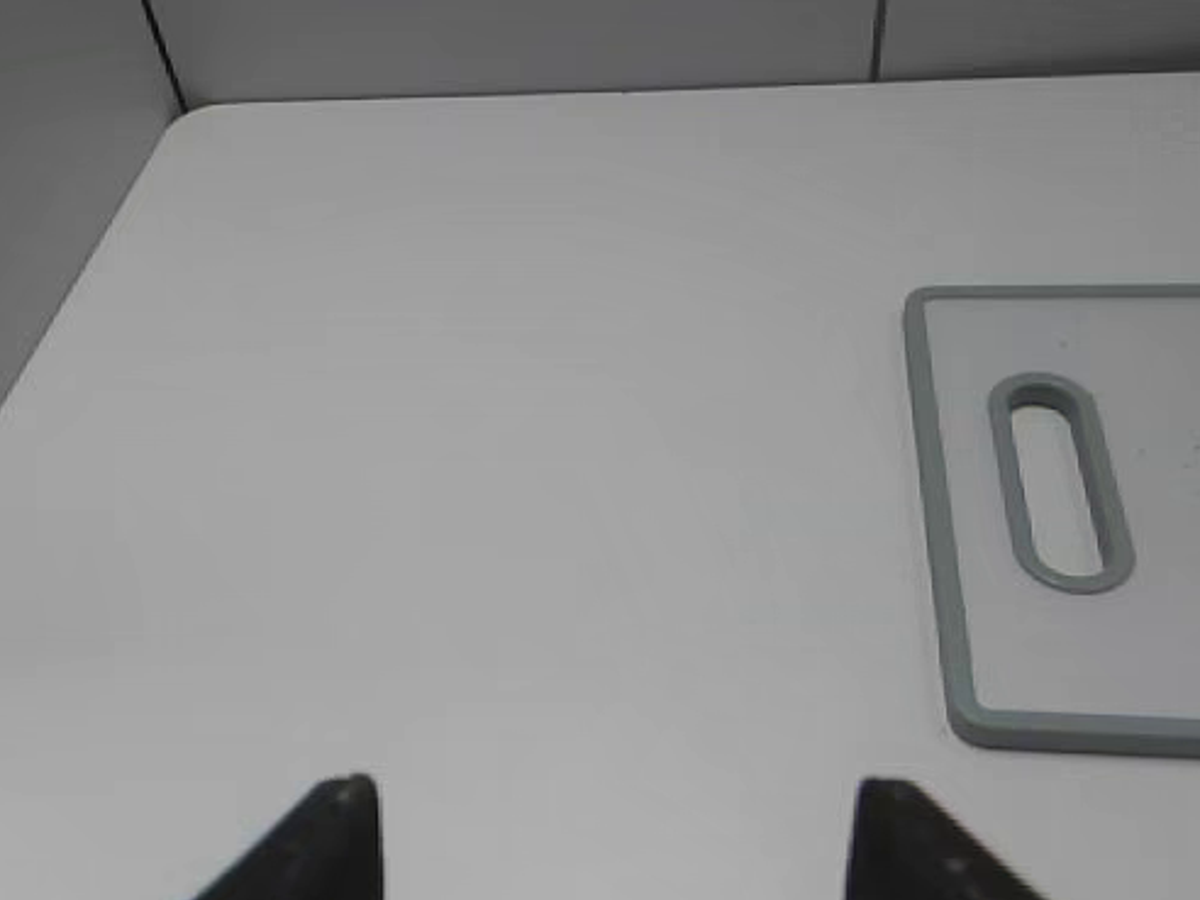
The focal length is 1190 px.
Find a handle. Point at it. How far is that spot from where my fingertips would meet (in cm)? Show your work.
Where the fingertips would meet: pixel (611, 872), depth: about 12.0 cm
Handle: pixel (1052, 391), depth: about 47.6 cm
Forward = object depth - fingertip depth = 47.6 - 12.0 = 35.6 cm
Right of the fingertips: about 18.1 cm
Down from the fingertips: about -9.5 cm
Straight-line distance = sqrt(forward^2 + right^2 + down^2) = sqrt(35.6^2 + 18.1^2 + (-9.5)^2) = 41.1 cm
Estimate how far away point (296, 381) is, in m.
0.531
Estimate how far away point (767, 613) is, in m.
0.423
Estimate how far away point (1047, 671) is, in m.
0.390
